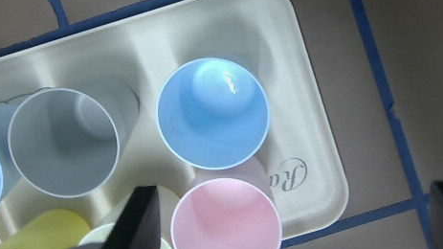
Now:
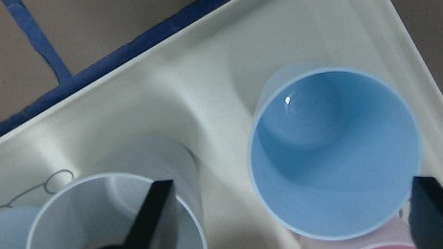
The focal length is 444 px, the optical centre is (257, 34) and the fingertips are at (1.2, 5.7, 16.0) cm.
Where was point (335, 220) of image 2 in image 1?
[208, 158]
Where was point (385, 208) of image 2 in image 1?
[240, 157]
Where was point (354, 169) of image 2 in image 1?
[237, 133]
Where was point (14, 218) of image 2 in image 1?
[7, 110]
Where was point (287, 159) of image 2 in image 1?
[199, 117]
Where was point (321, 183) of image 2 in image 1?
[212, 136]
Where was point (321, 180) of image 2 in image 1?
[213, 134]
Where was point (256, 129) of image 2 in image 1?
[170, 87]
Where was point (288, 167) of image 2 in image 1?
[195, 120]
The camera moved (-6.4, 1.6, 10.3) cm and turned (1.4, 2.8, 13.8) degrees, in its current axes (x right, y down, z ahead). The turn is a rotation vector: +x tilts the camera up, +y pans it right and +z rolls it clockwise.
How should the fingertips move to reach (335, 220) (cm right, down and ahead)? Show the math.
In image 1: (208, 158)
Lens distortion: small
With the camera's turn undone = (208, 158) rotated by (-1.4, -2.8, -13.8) degrees = (218, 181)
Disparity in x = 218 − 335 = -117 px
Pixels from centre = 218 − 257 = -39 px
Depth = (focal length × move right − pixels from centre × move ahead) / disparity = (444 × (-6.4) − (-39) × 10.3) / (-117) = (-2841.6 − (-401.7)) / (-117) = -2439.9 / (-117) = 20.9 cm
Right of the camera = (x − centre x) × depth / focal length = (335 − 257) × 20.9 / 444 = 3.7 cm
Down from the camera = (y − centre y) × depth / focal length = (220 − 34) × 20.9 / 444 = 8.8 cm
From the fingertips = (right, down, depth) − fingertips = (3.7, 8.8, 20.9) − (1.2, 5.7, 16.0) = (2.5, 3.1, 4.9) cm
Between the fingers? no
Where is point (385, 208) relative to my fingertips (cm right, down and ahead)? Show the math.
In image 1: (240, 157)
Lens distortion: small
With the camera's turn undone = (240, 157) rotated by (-1.4, -2.8, -13.8) degrees = (250, 172)
Disparity in x = 250 − 385 = -135 px
Pixels from centre = 250 − 257 = -7 px
Depth = (focal length × move right − pixels from centre × move ahead) / disparity = (444 × (-6.4) − (-7) × 10.3) / (-135) = (-2841.6 − (-72.1)) / (-135) = -2769.5 / (-135) = 20.5 cm
Right of the camera = (x − centre x) × depth / focal length = (385 − 257) × 20.5 / 444 = 5.9 cm
Down from the camera = (y − centre y) × depth / focal length = (208 − 34) × 20.5 / 444 = 8.0 cm
From the fingertips = (right, down, depth) − fingertips = (5.9, 8.0, 20.5) − (1.2, 5.7, 16.0) = (4.7, 2.3, 4.5) cm
Between the fingers? no
